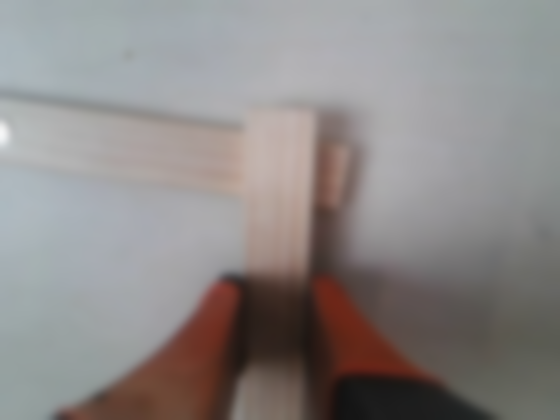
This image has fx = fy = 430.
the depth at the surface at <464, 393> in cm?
Looks like 13.3 cm.

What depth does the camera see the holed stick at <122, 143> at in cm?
It's 11.3 cm away.

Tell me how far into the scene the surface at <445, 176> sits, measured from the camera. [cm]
12.0 cm, roughly.

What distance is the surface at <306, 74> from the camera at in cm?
Looks like 11.5 cm.

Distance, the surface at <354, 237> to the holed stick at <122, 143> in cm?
I get 6.9 cm.

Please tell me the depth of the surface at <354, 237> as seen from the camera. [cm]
12.4 cm.

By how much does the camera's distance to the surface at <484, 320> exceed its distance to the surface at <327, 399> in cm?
Roughly 4.6 cm farther from the camera.

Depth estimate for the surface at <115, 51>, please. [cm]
I'd estimate 11.5 cm.

